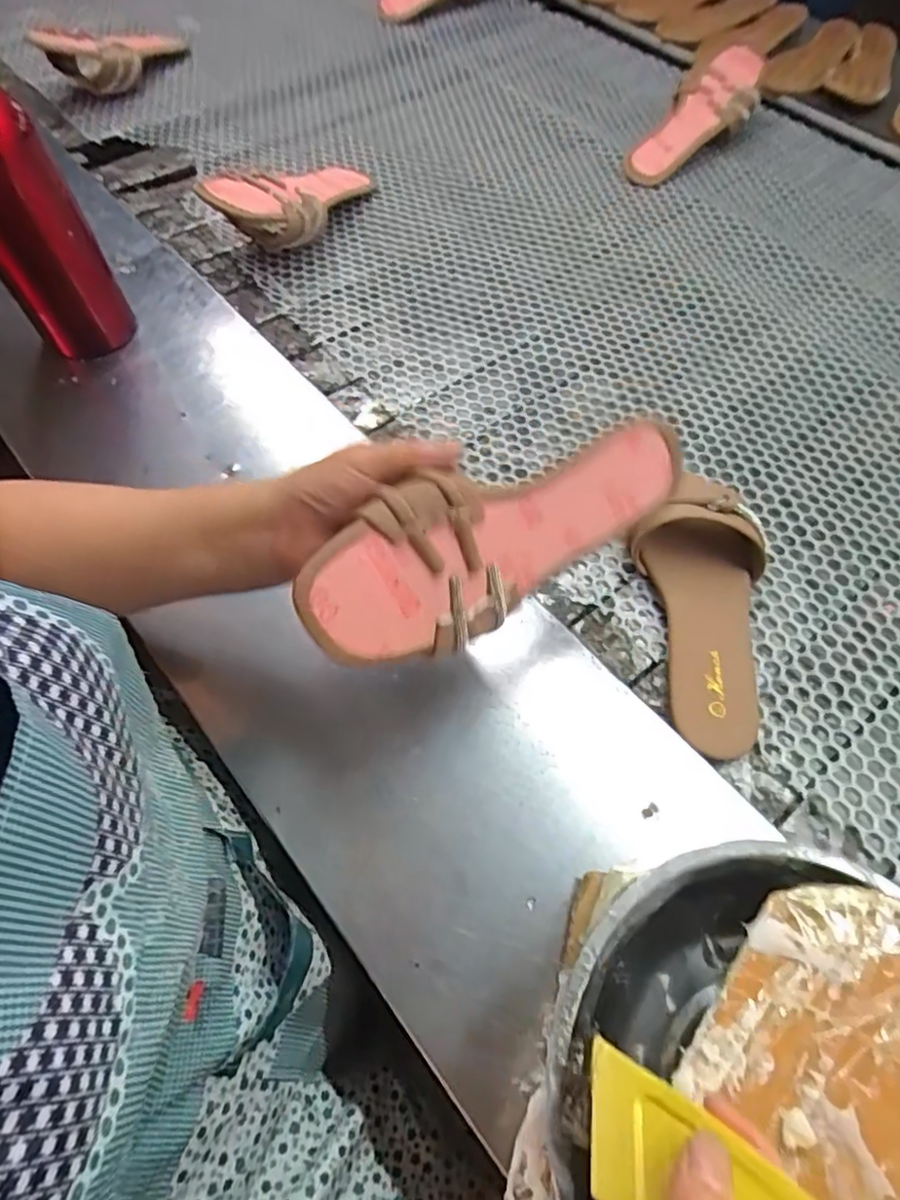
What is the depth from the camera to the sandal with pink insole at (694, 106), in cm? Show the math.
Opposite edges: (622, 165), (765, 60)
Physical span parallel to the image plane ≈ 24.0 cm
Span in the image = sqrt((765 - 622)^2 + (165 - 60)^2) = 177 px
Focal length ≈ 620 px
Distance = focal length * physical span / span in the image = 620 * 24.0 / 177 = 84.1 cm
